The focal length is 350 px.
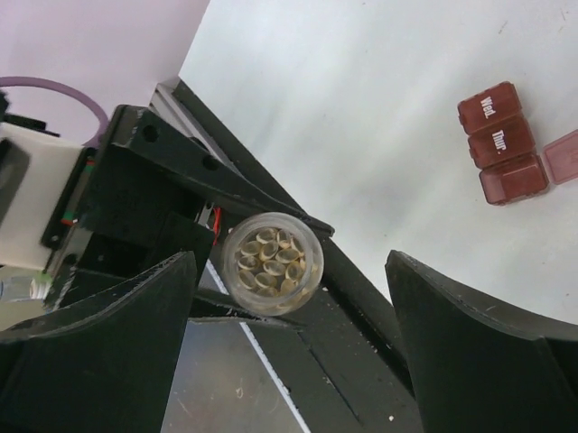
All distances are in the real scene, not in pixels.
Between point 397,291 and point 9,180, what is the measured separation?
6.53 inches

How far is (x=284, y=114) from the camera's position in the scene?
0.44m

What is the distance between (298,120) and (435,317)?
356 mm

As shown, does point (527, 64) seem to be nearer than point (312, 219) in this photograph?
No

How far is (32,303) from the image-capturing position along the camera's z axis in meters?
0.80

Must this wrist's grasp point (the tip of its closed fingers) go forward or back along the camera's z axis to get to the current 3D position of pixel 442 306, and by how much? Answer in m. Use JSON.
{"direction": "back", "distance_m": 0.054}

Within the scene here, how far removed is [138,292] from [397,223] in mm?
268

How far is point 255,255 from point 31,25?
1.979 ft

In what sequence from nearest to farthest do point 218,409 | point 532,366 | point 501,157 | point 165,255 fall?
point 532,366 → point 165,255 → point 501,157 → point 218,409

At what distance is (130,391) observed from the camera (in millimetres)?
91

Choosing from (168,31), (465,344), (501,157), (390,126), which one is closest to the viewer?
(465,344)

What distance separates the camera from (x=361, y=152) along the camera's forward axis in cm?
35.9

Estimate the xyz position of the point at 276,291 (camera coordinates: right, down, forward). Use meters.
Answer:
(-0.008, 0.034, 0.167)

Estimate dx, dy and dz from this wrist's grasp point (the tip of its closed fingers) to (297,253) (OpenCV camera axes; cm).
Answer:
(0.3, 0.0, 1.7)

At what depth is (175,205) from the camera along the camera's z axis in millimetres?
200

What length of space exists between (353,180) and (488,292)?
0.16m

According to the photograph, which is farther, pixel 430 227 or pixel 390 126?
pixel 390 126

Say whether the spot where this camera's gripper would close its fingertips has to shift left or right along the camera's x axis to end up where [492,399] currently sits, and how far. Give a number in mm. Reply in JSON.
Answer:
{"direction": "right", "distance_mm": 43}

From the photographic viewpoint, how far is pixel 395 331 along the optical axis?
12.65 inches

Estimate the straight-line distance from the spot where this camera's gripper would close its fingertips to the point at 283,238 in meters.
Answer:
0.02

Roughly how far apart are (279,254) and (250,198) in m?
0.04

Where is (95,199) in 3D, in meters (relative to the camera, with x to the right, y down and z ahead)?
(-0.090, -0.009, 0.159)

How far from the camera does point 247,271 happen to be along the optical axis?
0.17m

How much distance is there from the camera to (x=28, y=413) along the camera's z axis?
0.06 m

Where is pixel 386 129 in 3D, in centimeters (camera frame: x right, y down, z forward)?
(9.1, -8.7, 34.2)

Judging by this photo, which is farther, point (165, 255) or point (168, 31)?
point (168, 31)

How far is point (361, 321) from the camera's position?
13.61 inches
